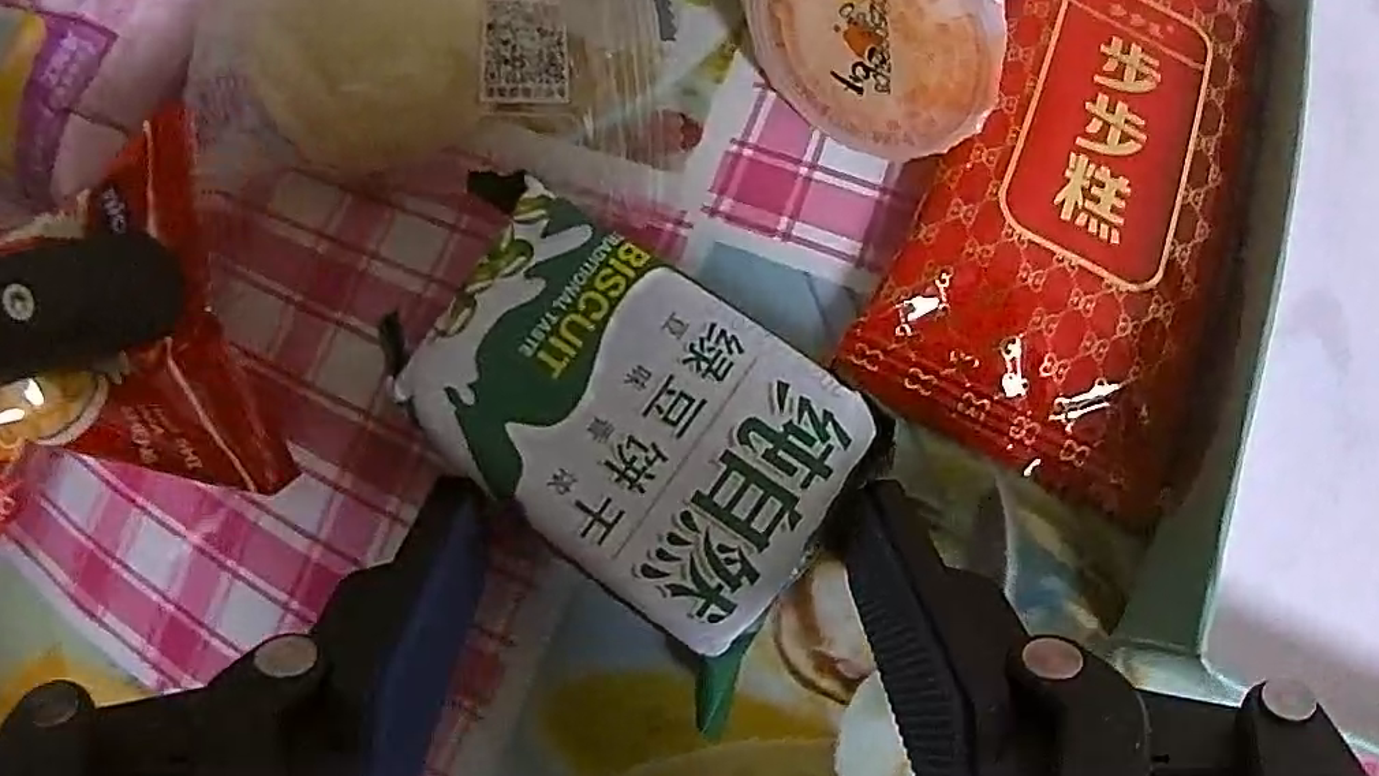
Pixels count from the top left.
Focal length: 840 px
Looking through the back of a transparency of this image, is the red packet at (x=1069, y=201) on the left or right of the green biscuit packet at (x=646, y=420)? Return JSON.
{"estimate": "left"}
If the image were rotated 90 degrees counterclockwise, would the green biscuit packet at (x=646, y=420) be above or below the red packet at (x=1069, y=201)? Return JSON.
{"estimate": "below"}
